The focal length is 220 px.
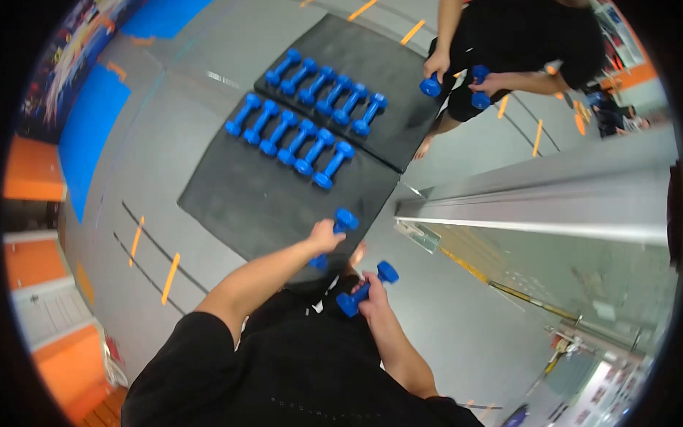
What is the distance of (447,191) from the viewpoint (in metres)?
0.822

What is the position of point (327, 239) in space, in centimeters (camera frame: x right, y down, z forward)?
(-3.3, 6.3, 52.9)

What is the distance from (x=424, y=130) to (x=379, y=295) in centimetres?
68.4

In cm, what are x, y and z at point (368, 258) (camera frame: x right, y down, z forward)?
(21.4, 36.6, 176.6)

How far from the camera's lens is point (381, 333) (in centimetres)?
44.7

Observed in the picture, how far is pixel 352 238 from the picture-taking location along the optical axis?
821 millimetres

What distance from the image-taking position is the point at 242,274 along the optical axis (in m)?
0.355

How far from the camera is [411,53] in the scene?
2.747 ft

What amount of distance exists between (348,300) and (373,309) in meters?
0.086

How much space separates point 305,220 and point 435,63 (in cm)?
71.8

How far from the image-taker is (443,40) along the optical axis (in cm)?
49.1

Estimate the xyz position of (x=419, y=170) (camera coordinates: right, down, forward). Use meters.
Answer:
(0.516, -0.288, 1.404)

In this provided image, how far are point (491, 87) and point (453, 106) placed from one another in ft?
1.157

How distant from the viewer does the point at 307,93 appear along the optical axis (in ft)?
2.531

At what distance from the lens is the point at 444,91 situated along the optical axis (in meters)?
0.876

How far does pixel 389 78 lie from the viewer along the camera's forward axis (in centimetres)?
83.8
